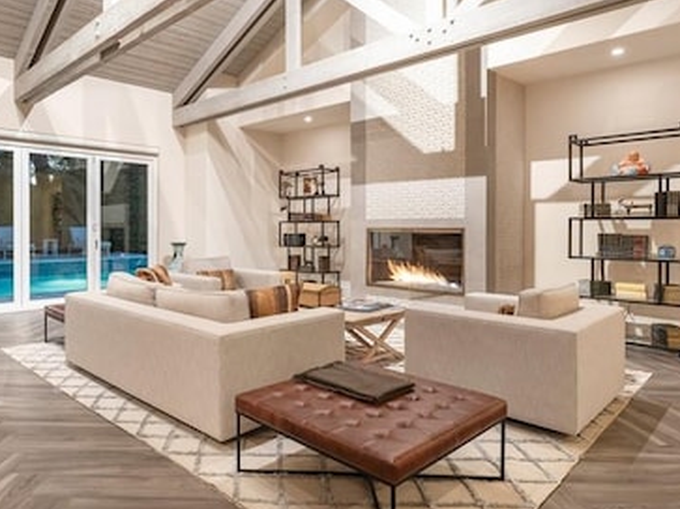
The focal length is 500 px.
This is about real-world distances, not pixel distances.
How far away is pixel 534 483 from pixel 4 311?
5.90 m

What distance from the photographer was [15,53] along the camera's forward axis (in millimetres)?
5369

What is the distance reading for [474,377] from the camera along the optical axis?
3034 mm

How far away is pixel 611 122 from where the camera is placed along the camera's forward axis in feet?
17.7

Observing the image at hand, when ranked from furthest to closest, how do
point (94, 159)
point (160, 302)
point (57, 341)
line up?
1. point (94, 159)
2. point (57, 341)
3. point (160, 302)

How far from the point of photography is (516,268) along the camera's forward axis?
19.2 ft

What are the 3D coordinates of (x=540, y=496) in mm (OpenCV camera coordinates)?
(792, 984, 2237)

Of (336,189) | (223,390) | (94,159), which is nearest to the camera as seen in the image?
(223,390)

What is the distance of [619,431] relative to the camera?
2963mm

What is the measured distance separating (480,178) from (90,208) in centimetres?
499

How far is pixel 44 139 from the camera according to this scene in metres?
5.78

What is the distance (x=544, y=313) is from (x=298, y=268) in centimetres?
496

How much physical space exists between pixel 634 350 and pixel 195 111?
5744 mm

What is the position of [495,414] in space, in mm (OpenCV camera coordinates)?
(618, 655, 2220)

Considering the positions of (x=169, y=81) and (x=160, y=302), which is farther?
(x=169, y=81)

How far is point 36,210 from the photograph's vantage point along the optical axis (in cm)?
595

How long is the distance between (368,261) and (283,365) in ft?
12.9

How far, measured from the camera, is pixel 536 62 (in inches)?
202

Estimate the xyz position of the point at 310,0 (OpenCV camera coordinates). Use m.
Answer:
(-0.46, -3.56, 6.87)

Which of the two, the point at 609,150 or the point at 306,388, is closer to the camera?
the point at 306,388

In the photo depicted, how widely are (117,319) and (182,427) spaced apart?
866mm

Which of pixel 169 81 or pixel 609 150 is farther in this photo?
pixel 169 81

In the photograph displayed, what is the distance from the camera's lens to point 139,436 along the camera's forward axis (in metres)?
2.56
